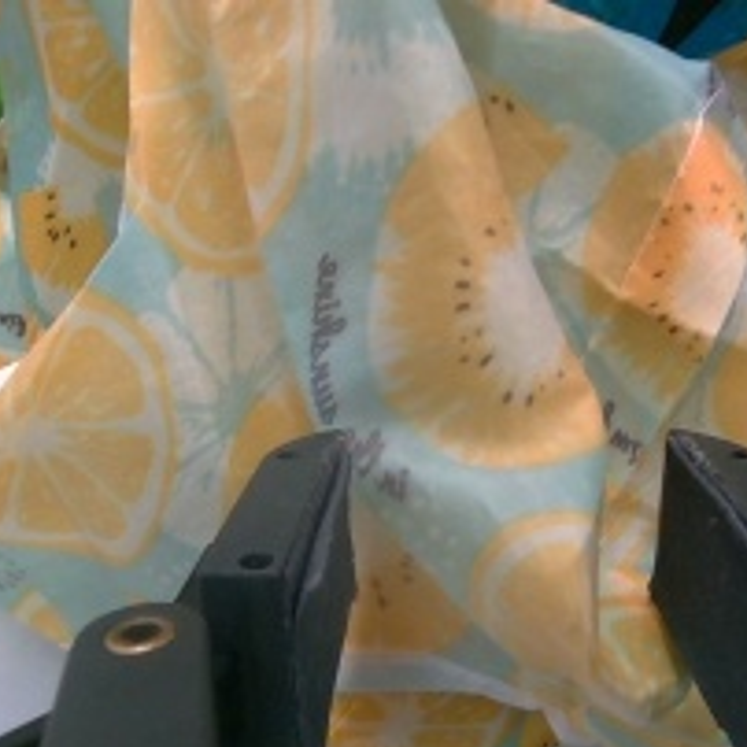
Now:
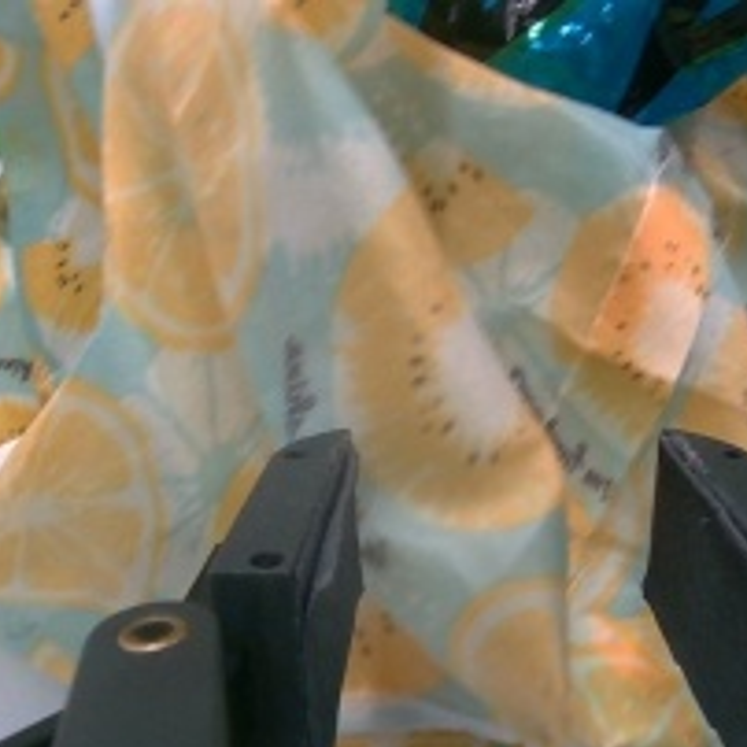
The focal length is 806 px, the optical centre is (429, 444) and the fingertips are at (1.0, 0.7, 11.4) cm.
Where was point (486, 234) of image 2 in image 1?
[517, 171]
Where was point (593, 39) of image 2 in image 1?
out of view
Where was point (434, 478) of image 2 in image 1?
[465, 414]
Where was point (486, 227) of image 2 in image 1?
[518, 163]
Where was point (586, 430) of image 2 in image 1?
[615, 388]
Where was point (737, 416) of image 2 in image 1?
out of view
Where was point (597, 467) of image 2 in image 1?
[624, 428]
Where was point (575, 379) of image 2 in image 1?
[605, 331]
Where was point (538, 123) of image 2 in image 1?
[578, 49]
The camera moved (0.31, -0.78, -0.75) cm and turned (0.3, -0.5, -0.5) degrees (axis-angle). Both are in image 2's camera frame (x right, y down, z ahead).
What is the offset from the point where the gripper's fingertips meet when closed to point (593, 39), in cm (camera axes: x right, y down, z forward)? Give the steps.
Same point in image 1: out of view, so can't triangulate
Estimated depth ~ 15.0 cm
Right of the camera = (x - centre x) * depth / focal length = (593 - 429) * 15.0 / 806 = 3.1 cm
Down from the camera = (y - centre y) * depth / focal length = (39 - 444) * 15.0 / 806 = -7.5 cm
Offset = (right, down, depth) - fingertips = (3.1, -7.5, 15.0) - (1.0, 0.7, 11.4) = (2.1, -8.2, 3.6) cm
Between the fingers? no
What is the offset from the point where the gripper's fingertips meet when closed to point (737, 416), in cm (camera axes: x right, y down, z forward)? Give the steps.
Same point in image 1: out of view, so can't triangulate
Estimated depth ~ 12.1 cm
Right of the camera = (x - centre x) * depth / focal length = (737 - 429) * 12.1 / 806 = 4.6 cm
Down from the camera = (y - centre y) * depth / focal length = (416 - 444) * 12.1 / 806 = -0.4 cm
Offset = (right, down, depth) - fingertips = (4.6, -0.4, 12.1) - (1.0, 0.7, 11.4) = (3.6, -1.1, 0.7) cm
Between the fingers? maybe
